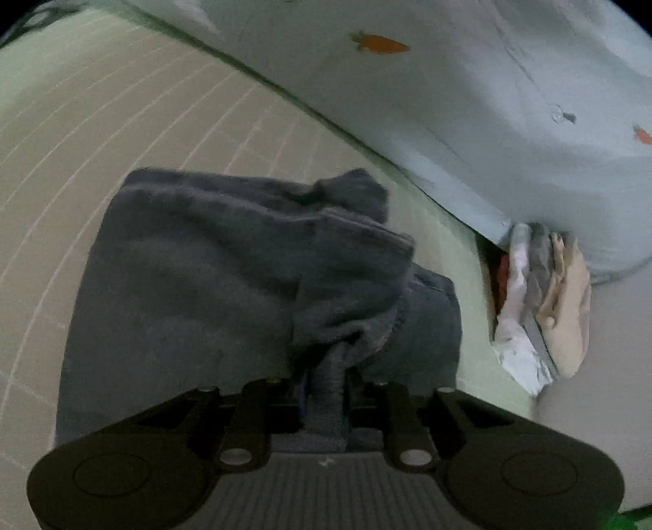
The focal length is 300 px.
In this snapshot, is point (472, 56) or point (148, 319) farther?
point (472, 56)

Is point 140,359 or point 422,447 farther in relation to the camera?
point 140,359

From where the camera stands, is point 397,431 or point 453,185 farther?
point 453,185

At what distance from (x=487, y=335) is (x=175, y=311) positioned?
54.3 cm

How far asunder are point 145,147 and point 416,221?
42.4 centimetres

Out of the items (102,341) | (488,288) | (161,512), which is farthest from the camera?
(488,288)

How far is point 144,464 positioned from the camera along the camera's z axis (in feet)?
0.163

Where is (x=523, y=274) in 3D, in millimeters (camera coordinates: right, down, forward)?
(392, -43, 510)

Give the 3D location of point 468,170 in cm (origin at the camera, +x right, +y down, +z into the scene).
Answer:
(23.9, -21.0, 43.5)

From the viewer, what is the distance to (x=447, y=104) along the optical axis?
1.093 ft

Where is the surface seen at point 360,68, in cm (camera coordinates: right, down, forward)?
(4.5, -30.5, 32.0)

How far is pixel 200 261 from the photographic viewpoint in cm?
17.1

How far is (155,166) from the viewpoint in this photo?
0.216m

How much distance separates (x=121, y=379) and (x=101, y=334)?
3.0cm

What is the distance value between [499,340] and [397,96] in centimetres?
43.4

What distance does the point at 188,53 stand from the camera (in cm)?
29.7

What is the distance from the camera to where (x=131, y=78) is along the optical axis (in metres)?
0.223

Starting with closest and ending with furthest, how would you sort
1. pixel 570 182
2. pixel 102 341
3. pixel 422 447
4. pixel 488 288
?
pixel 422 447, pixel 102 341, pixel 570 182, pixel 488 288

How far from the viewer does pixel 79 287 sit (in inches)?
5.74

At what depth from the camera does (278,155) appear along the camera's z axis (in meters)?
0.327

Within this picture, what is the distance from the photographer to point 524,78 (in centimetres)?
25.6

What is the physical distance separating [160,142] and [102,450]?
0.894 ft

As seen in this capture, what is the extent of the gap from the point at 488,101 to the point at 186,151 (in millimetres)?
381
